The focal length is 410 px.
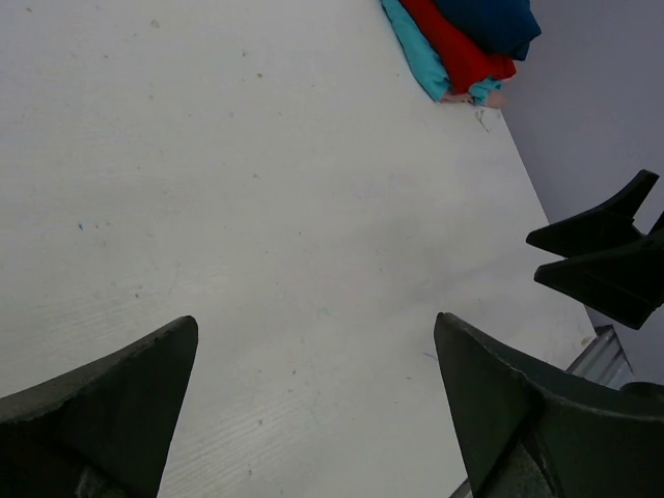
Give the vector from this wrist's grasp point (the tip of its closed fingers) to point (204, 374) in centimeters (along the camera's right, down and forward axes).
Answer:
(-9.5, 6.9, 16.2)

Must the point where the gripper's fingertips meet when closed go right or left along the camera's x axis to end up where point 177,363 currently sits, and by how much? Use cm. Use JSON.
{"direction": "left", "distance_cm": 4.3}

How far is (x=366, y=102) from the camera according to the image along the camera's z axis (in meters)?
0.535

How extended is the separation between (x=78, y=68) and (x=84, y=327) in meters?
0.209

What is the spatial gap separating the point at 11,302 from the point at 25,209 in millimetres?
65

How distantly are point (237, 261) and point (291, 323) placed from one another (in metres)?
0.074

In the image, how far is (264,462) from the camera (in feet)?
1.040

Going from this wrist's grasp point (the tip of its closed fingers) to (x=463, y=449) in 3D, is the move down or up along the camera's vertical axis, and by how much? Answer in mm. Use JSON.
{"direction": "down", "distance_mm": 34}

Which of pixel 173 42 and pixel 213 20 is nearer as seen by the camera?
pixel 173 42

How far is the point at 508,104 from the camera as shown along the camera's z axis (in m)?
0.815

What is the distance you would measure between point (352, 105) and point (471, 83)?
21.6cm

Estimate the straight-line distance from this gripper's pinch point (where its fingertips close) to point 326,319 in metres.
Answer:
0.248

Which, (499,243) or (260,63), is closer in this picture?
(260,63)

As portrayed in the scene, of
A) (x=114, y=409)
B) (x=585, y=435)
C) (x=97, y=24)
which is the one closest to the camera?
(x=585, y=435)

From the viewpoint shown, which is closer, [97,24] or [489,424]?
[489,424]

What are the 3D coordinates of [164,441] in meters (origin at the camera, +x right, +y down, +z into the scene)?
(-0.051, 0.055, 0.117)

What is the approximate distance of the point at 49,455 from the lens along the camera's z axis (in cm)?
7.0

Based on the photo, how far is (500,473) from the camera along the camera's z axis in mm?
93

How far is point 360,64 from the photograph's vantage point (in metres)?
0.552

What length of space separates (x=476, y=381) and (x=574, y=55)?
0.822 metres

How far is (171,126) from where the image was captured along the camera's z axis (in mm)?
357

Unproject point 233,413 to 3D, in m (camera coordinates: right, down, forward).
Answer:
(-0.082, 0.126, 0.314)

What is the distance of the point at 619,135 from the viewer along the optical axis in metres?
0.693

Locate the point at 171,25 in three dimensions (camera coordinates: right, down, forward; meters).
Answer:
(-0.162, -0.221, 0.389)

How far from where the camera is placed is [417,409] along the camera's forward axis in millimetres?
427

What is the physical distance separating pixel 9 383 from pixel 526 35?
0.676 m

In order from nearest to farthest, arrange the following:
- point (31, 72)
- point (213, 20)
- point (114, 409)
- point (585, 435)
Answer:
point (585, 435) → point (114, 409) → point (31, 72) → point (213, 20)
